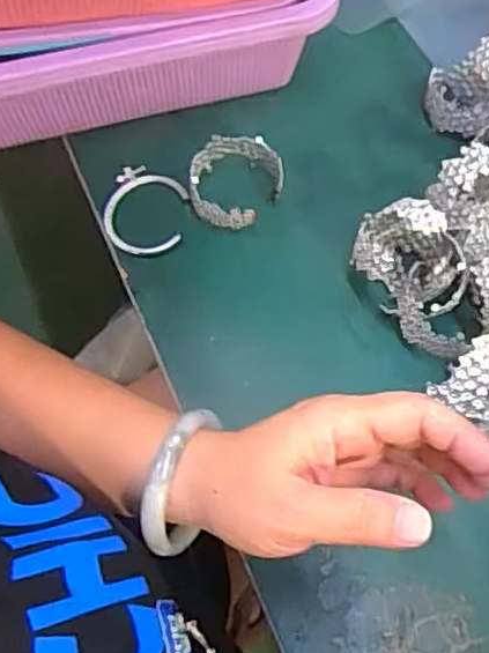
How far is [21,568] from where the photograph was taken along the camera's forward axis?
0.246m

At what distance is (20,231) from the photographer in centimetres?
147.4

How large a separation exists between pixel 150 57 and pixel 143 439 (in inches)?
9.64

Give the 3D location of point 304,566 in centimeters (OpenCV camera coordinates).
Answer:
(3.3, 13.0, 37.1)

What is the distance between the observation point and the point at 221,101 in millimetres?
519

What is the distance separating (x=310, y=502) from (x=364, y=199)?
27.6 cm

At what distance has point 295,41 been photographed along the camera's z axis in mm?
456

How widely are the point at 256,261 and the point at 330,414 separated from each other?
0.648 ft

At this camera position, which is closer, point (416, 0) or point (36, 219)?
point (416, 0)

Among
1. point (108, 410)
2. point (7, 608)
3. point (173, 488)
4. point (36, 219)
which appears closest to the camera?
point (7, 608)

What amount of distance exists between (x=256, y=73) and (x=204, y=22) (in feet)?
0.212

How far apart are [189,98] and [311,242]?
0.143 meters

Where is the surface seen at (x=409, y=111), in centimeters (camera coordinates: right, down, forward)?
(12.6, -16.3, 51.4)

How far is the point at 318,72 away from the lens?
1.755ft

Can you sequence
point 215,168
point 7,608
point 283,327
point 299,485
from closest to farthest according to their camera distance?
point 7,608
point 299,485
point 283,327
point 215,168

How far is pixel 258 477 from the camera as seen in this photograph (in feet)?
0.910

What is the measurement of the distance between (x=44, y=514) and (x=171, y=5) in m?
0.323

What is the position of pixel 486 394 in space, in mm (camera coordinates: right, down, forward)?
(128, 36, 354)

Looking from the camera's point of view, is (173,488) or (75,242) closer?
(173,488)

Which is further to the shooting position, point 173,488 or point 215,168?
point 215,168

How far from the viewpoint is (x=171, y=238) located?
1.519 feet

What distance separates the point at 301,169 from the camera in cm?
49.7

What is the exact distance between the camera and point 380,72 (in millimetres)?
535
